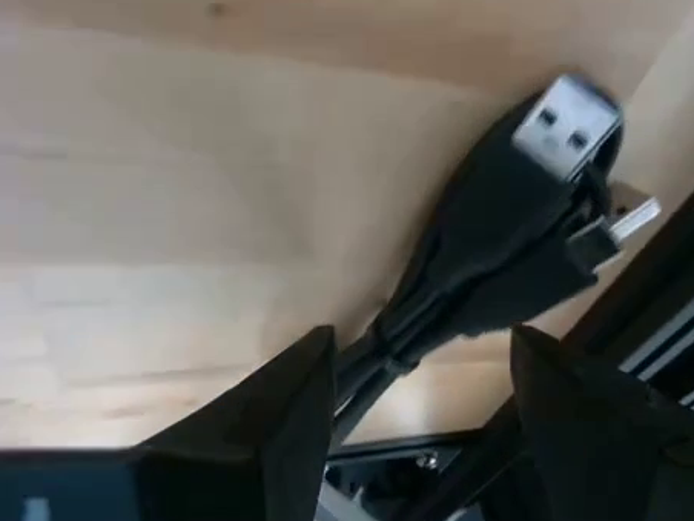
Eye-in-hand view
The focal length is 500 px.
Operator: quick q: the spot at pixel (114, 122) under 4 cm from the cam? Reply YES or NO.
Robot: NO.
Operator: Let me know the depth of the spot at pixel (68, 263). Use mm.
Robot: Around 93 mm.
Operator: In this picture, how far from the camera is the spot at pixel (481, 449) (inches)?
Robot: Around 7.4 in.
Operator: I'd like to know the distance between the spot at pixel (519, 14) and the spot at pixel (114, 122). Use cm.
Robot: Around 6.1 cm.
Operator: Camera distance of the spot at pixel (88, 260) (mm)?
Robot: Around 93 mm.
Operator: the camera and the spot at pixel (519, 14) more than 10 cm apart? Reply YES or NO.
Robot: NO.
